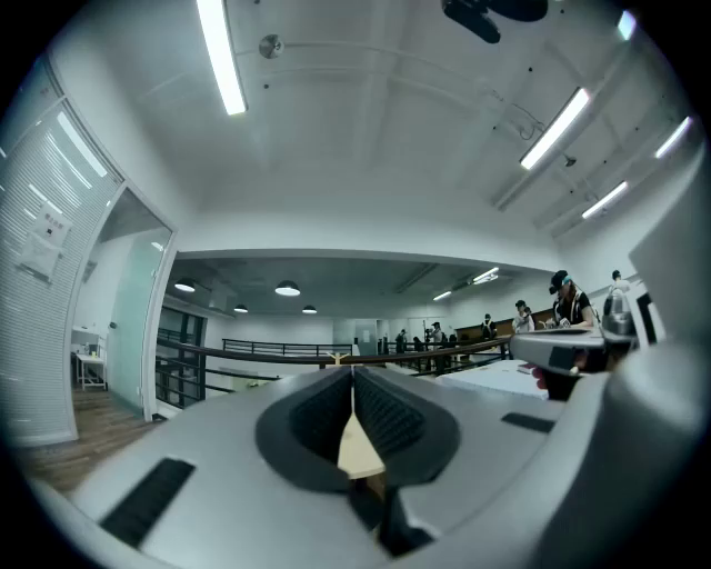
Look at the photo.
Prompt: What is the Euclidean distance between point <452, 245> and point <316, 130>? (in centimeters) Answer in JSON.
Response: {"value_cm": 226.1}

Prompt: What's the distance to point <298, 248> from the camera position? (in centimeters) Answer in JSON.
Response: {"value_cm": 168.0}

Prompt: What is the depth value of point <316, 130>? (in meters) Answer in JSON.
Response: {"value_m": 1.606}

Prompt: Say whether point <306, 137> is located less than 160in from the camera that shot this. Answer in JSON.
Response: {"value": true}

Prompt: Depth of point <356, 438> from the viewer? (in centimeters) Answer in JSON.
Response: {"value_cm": 54.7}

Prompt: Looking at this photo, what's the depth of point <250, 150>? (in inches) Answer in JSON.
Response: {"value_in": 63.8}

